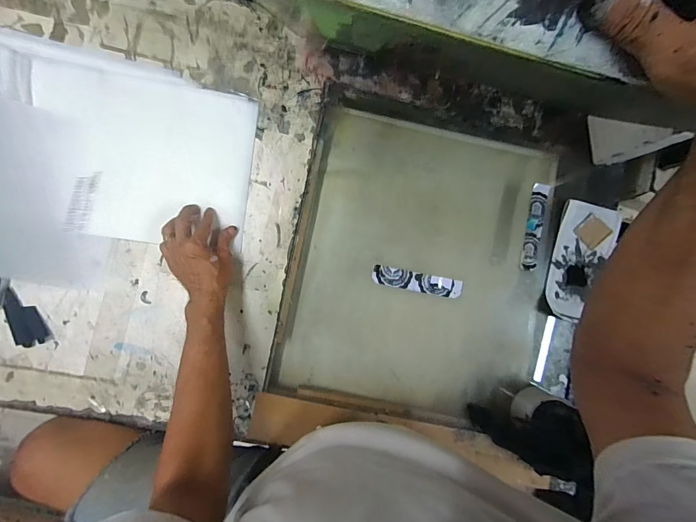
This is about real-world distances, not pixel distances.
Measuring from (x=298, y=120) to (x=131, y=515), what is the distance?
53.7 centimetres

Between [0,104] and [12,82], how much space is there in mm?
41

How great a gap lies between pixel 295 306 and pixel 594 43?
49.2cm

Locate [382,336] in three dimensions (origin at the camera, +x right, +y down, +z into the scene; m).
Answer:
(0.062, 0.138, 0.588)

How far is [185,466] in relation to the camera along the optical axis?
0.346m

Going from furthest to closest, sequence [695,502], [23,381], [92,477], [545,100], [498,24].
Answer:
[545,100] → [23,381] → [92,477] → [695,502] → [498,24]

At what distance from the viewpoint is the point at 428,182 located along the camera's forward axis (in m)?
0.606

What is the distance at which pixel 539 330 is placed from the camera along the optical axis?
60.3 centimetres

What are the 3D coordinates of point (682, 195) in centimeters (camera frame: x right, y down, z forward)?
(22.3, -4.3, 22.0)

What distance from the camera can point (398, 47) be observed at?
548mm

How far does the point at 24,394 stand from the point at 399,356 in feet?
1.945

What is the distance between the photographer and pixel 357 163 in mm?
582

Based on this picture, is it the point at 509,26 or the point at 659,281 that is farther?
the point at 659,281

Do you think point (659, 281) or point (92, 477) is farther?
point (92, 477)

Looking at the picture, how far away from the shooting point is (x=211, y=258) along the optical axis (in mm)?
462

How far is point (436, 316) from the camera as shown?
59.8cm

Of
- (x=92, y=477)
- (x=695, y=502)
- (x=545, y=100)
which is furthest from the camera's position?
(x=545, y=100)

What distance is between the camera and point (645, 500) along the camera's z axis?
0.231 meters

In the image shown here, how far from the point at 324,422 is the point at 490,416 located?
0.288 metres

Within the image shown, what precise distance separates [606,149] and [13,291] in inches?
38.84

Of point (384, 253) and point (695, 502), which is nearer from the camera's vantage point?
point (695, 502)

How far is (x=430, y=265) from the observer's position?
0.611 m

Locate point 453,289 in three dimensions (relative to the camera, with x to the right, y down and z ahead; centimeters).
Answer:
(18.3, 4.9, 56.3)
